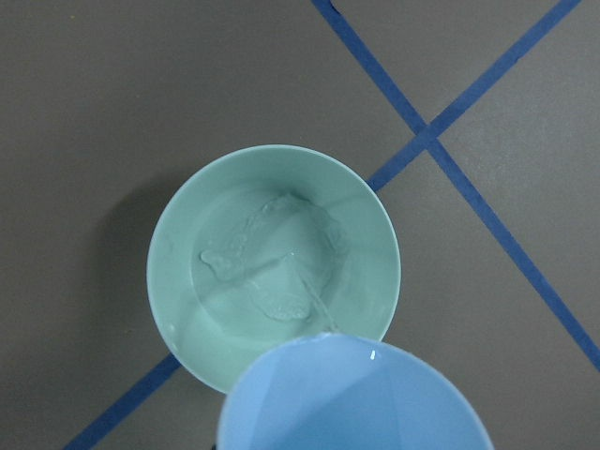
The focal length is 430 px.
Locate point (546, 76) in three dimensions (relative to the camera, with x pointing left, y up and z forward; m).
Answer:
(-0.161, 0.097, 0.283)

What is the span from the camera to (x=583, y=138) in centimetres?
28.8

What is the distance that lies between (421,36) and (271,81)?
0.099 metres

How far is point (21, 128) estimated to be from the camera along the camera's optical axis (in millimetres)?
220

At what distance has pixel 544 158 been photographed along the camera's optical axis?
28.2 cm

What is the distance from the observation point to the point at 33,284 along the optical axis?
0.220m

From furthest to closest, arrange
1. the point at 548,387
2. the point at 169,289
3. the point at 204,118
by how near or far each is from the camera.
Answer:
1. the point at 548,387
2. the point at 204,118
3. the point at 169,289

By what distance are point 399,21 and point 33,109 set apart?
0.697ft

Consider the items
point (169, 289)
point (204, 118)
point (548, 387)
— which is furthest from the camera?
point (548, 387)

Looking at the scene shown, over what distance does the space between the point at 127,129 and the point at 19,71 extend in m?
0.060

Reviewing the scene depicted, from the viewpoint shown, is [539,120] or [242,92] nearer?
[242,92]

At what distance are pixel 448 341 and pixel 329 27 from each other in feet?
0.666

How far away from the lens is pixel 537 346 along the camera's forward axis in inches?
11.00

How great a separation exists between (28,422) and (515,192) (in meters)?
0.307

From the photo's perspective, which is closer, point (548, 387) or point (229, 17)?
point (229, 17)

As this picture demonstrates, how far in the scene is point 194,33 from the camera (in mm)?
238

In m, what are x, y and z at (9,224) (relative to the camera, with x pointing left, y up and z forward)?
(0.147, -0.001, 0.218)

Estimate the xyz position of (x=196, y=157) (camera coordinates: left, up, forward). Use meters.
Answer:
(0.057, 0.036, 0.238)

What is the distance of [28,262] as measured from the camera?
0.219 m

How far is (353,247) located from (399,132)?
79 millimetres

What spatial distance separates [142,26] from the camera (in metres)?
0.233

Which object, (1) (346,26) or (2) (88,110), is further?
(1) (346,26)

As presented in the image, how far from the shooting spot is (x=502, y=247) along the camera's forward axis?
0.275 m
